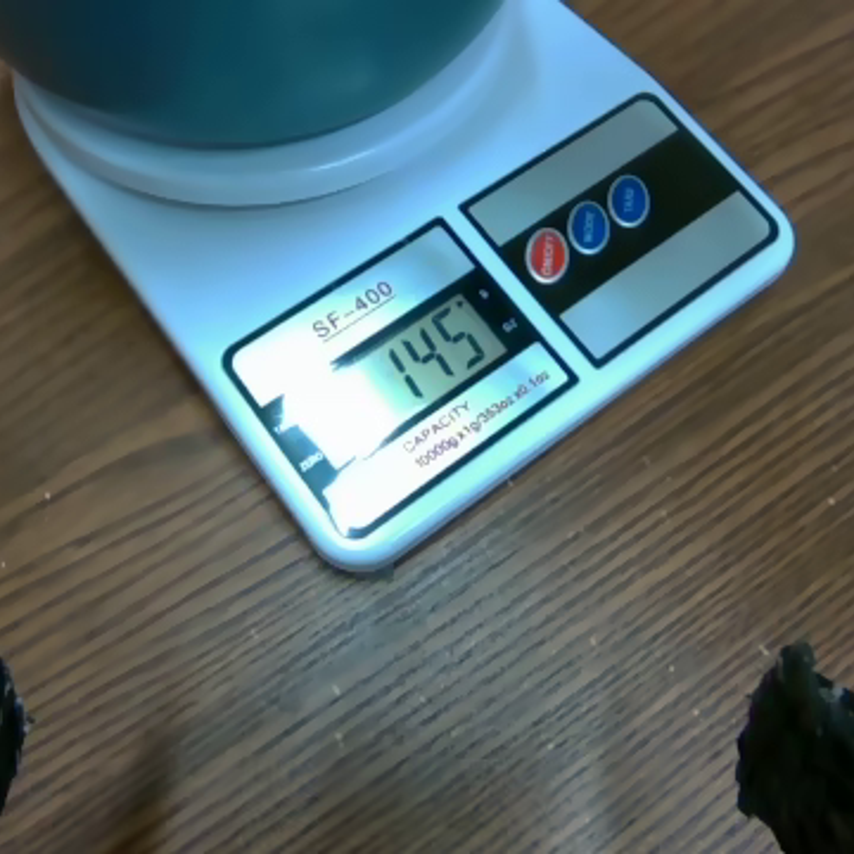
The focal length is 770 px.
1. How far does the scale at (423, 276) sit to either side of the jaws? (Unit: cm) Number only. Positive means left.
-0.7
2. How far forward of the tool tip is the scale, along the tool axis? (Unit: cm) Number only.
11.8
3. Give the vertical distance between the gripper's pointing direction and the scale in the hand-mounted camera view. (Unit: cm) Number only. Use signs: + is down.
-2.2
